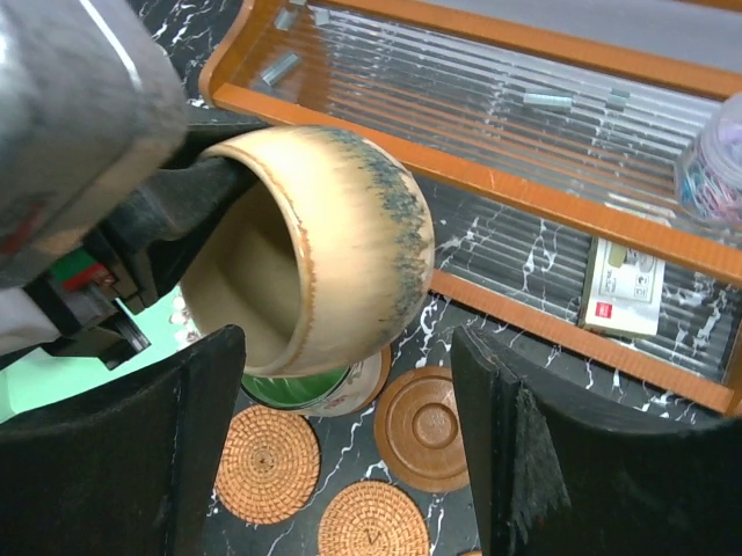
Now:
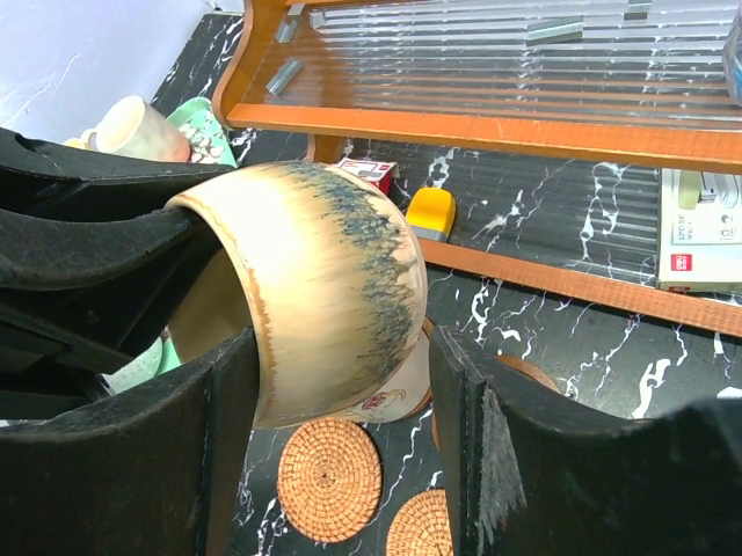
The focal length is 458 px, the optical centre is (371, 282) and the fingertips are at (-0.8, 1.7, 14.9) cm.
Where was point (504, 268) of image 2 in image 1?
[456, 287]
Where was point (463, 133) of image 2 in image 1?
[459, 175]
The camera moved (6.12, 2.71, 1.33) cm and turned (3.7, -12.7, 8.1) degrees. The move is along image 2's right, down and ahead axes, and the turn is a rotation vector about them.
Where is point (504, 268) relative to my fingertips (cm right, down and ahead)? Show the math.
Same point in image 1: (456, 287)
Lens distortion: small
With the camera's turn undone = (456, 287) rotated by (-3.7, 12.7, -8.1) degrees = (569, 298)
Parallax in x = 569 - 504 = 65 px
Pixels from centre = 569 - 371 = 198 px
Depth = (focal length * move right - pixels from centre * move ahead) / parallax = (458 * 6.12 - 198 * 1.33) / 65 = (2802.96 - 263.34) / 65 = 2539.62 / 65 = 39.1 cm
Right of the camera = (x - centre x) * depth / focal length = (504 - 371) * 39.1 / 458 = 11.4 cm
Down from the camera = (y - centre y) * depth / focal length = (268 - 282) * 39.1 / 458 = -1.2 cm
From the fingertips = (right, down, depth) - fingertips = (11.4, -1.2, 39.1) - (-0.8, 1.7, 14.9) = (12.2, -2.9, 24.2) cm
Is that point where the fingertips would close? no
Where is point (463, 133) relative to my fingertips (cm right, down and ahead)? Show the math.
Same point in image 1: (459, 175)
Lens distortion: small
With the camera's turn undone = (459, 175) rotated by (-3.7, 12.7, -8.1) degrees = (553, 180)
Parallax in x = 553 - 463 = 90 px
Pixels from centre = 553 - 371 = 182 px
Depth = (focal length * move right - pixels from centre * move ahead) / parallax = (458 * 6.12 - 182 * 1.33) / 90 = (2802.96 - 242.06) / 90 = 2560.9 / 90 = 28.5 cm
Right of the camera = (x - centre x) * depth / focal length = (463 - 371) * 28.5 / 458 = 5.7 cm
Down from the camera = (y - centre y) * depth / focal length = (133 - 282) * 28.5 / 458 = -9.3 cm
From the fingertips = (right, down, depth) - fingertips = (5.7, -9.3, 28.5) - (-0.8, 1.7, 14.9) = (6.5, -11.0, 13.6) cm
Is that point where the fingertips would close? no
